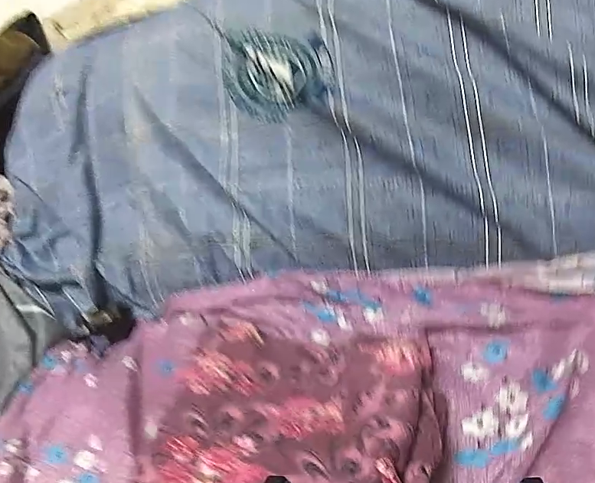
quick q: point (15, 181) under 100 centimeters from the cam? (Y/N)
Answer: Y
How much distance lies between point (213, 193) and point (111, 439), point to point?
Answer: 32.1 centimeters
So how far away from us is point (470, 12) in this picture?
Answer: 48.6 centimeters
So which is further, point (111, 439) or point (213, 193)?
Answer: point (213, 193)
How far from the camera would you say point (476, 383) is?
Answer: 35.1 centimeters
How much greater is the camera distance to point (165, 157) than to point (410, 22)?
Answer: 9.9 centimeters
